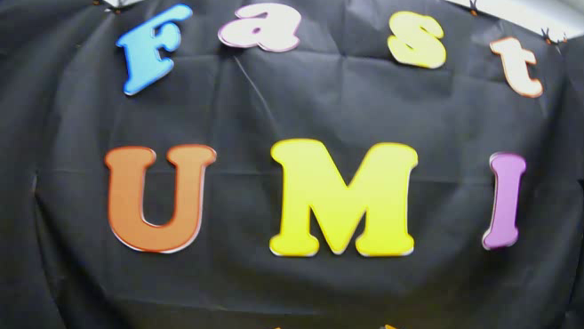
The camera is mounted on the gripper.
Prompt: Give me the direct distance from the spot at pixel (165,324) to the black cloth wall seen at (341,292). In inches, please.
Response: 15.1 inches.

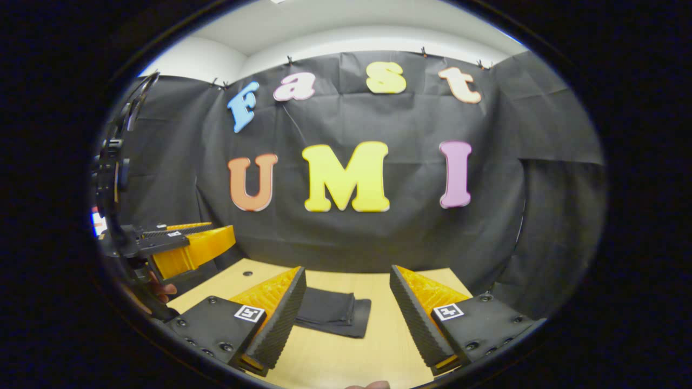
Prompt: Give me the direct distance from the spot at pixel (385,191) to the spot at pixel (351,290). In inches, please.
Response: 18.6 inches.

